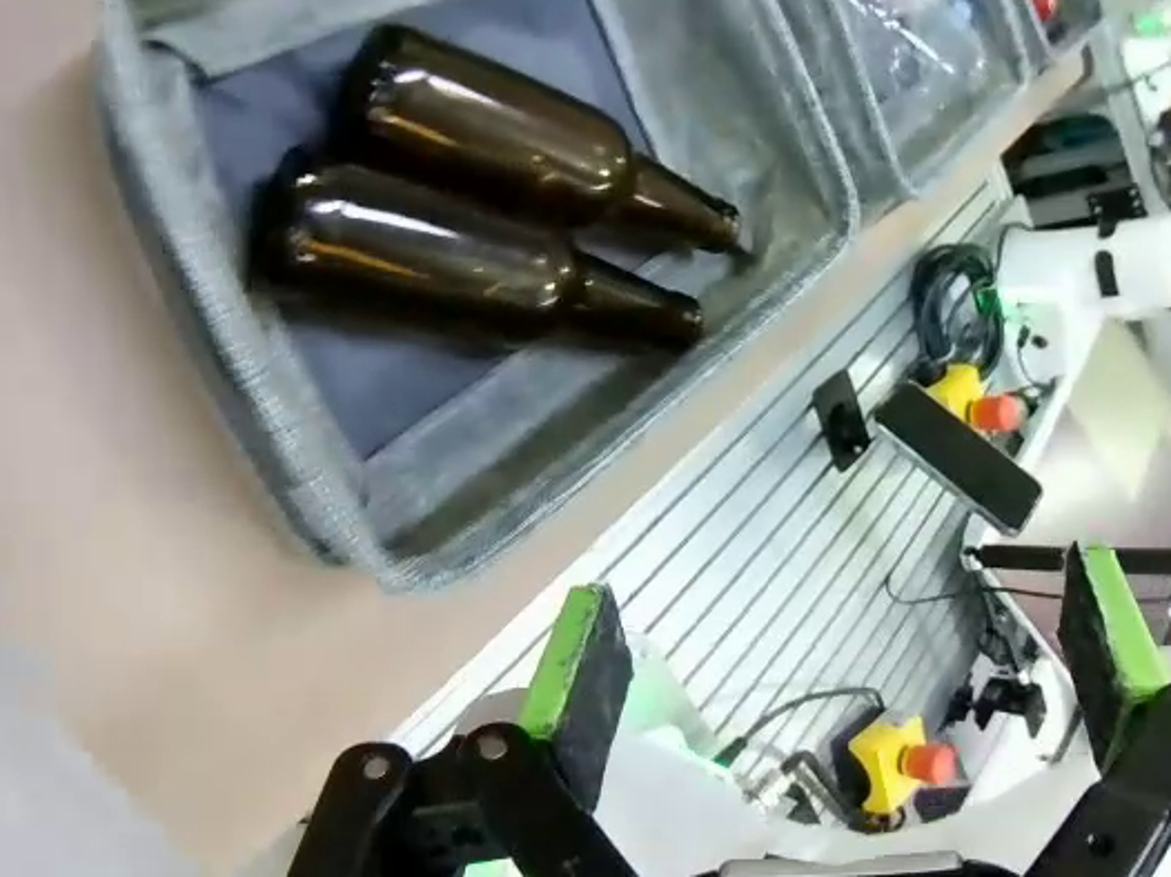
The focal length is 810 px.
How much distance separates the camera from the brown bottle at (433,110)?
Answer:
270 millimetres
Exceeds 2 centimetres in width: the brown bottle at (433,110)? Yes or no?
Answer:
Yes
